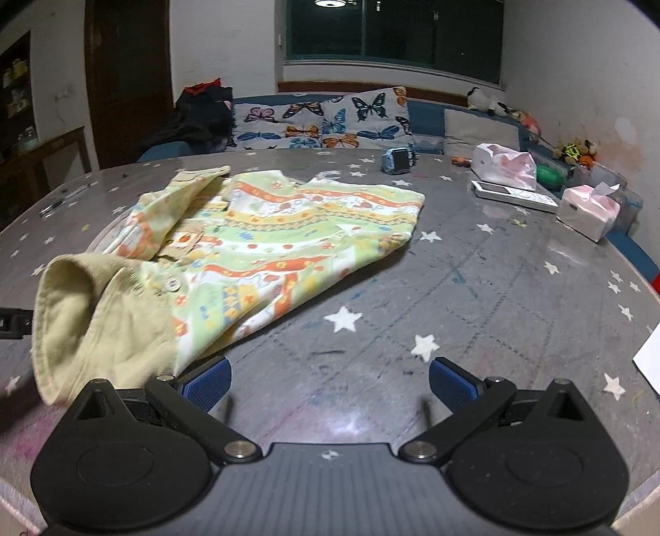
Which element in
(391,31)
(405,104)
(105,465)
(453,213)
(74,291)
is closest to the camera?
(105,465)

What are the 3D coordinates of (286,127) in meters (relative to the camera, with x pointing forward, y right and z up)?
(1.755, -0.276, 1.001)

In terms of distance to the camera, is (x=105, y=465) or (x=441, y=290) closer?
(x=105, y=465)

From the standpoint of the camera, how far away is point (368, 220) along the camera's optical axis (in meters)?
0.329

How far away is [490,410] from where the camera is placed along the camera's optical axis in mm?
68

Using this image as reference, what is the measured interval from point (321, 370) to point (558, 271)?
0.925ft

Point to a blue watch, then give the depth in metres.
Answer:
[398, 158], 0.470 metres

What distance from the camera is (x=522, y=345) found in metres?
0.195

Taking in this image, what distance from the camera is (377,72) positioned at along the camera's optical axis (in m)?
2.159

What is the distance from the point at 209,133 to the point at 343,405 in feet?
5.801

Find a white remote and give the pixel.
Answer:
(514, 196)

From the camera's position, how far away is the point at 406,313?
22.2 centimetres

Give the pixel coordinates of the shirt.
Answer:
[264,239]

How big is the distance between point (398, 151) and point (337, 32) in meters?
2.614

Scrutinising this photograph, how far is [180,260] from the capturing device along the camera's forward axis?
0.872ft

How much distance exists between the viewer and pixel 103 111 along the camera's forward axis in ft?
5.792

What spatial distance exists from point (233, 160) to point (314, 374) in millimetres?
514

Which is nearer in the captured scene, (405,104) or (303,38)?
(405,104)

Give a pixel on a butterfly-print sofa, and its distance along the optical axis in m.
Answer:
(322, 120), 1.752 m

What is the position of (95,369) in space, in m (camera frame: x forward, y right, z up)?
(0.125, -0.125, -0.045)

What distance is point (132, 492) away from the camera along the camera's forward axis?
0.036m
